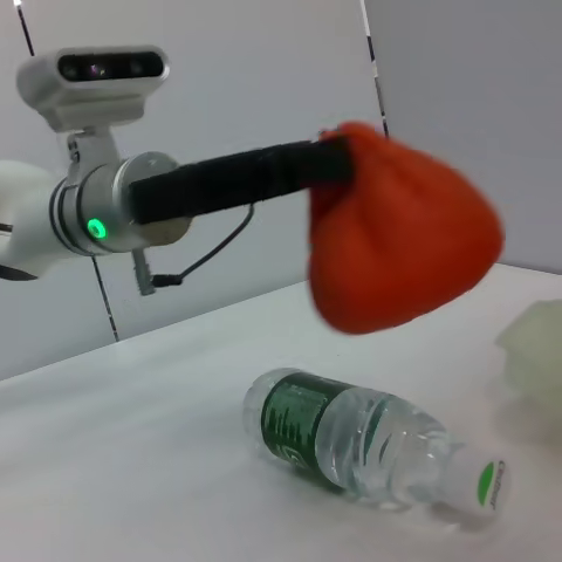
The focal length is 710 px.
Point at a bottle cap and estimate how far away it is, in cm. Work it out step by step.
Position in the image: (477, 474)
Endpoints: (445, 473), (509, 491)
Size in the image = √((509 - 445)² + (491 - 473)²) = 66 px
Physical size ≈ 3.3 cm
Depth = focal length × physical size / size in the image = 710 × 3.3 / 66 = 35.5 cm
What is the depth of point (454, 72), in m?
0.762
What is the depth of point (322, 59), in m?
0.885
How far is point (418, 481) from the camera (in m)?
0.367
